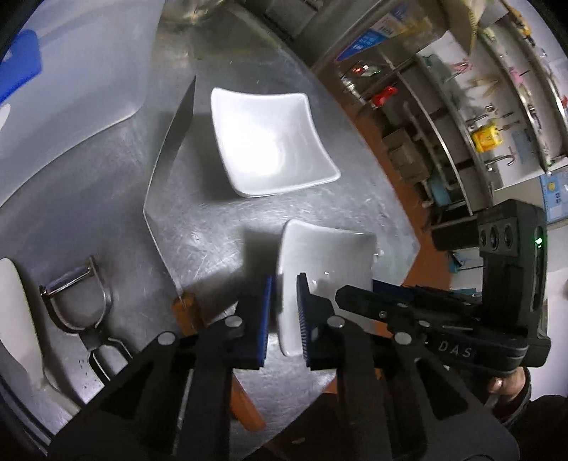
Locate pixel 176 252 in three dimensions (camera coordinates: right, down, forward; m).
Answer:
(-0.071, 0.015, 0.139)

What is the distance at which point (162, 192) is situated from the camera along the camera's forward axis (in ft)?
0.466

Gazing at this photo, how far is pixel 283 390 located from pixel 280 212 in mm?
155

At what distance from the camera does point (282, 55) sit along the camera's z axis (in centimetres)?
24.8

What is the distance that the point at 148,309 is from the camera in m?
0.121

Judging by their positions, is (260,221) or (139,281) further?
(260,221)

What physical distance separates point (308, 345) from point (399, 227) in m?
0.253

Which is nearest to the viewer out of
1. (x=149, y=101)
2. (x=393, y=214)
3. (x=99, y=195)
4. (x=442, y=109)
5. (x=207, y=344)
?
(x=207, y=344)

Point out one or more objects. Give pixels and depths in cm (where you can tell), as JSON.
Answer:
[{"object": "peeler", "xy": [78, 301]}, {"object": "wooden-handled knife", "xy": [166, 177], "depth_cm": 14.5}, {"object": "white rice spoon", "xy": [17, 319]}]

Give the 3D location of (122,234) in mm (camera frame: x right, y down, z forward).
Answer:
(-108, 3, 122)

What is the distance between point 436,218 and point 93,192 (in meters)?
2.434

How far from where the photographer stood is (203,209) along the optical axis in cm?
15.5

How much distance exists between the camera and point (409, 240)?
27.6 centimetres

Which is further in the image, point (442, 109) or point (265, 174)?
point (442, 109)

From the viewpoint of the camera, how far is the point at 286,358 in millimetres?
157

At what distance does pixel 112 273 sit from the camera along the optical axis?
4.46 inches

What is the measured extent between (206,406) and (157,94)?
226 mm

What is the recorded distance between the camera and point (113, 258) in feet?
0.380
